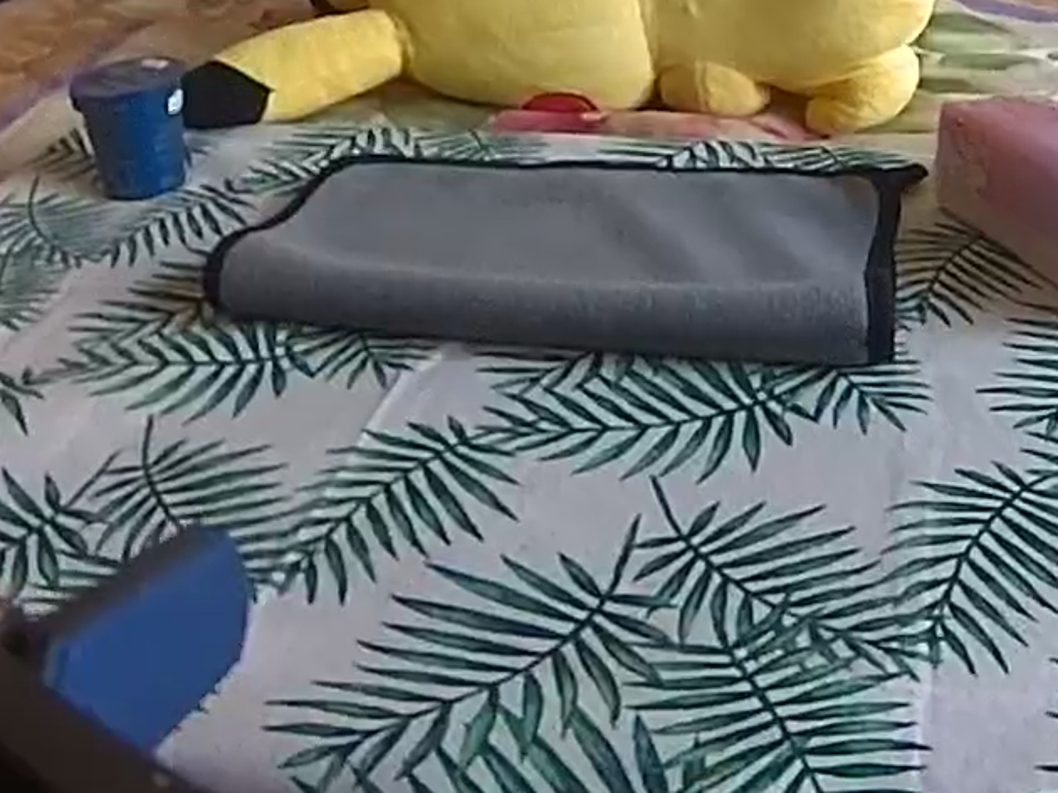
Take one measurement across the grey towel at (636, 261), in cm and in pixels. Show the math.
Actual size ≈ 29.4 cm
Opposite edges: (211, 256), (894, 265)
Size in the image = √((894 − 211)² + (265 − 256)²) = 683 px
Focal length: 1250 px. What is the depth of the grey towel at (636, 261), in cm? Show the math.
Depth = focal length × actual size / size in the image = 1250 × 29.4 / 683 = 53.8 cm
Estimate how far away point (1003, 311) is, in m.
0.512
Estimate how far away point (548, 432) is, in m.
0.438
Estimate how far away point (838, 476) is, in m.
0.411
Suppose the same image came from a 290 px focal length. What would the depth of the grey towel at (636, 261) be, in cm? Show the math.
Depth = focal length × actual size / size in the image = 290 × 29.4 / 683 = 12.5 cm
